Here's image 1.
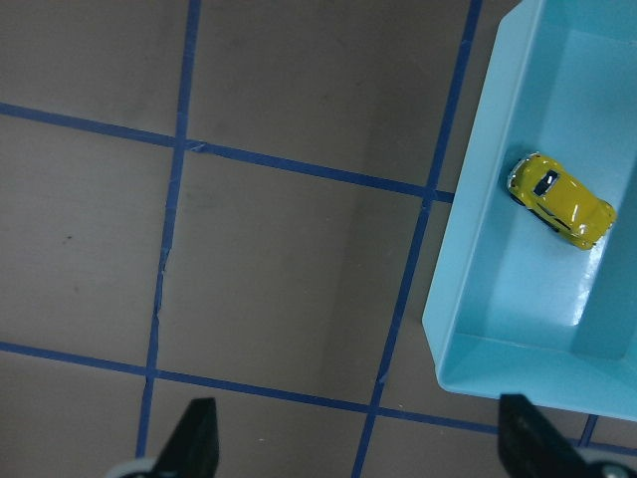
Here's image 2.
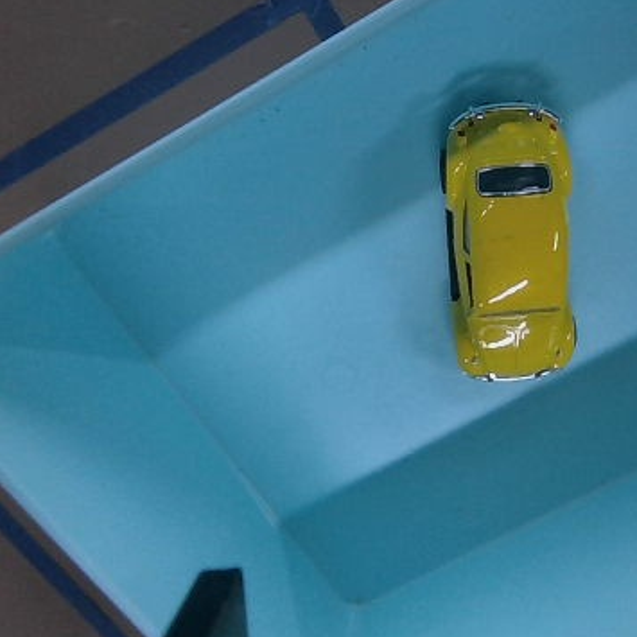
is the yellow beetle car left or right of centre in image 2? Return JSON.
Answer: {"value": "right"}
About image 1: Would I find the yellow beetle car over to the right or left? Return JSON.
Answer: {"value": "right"}
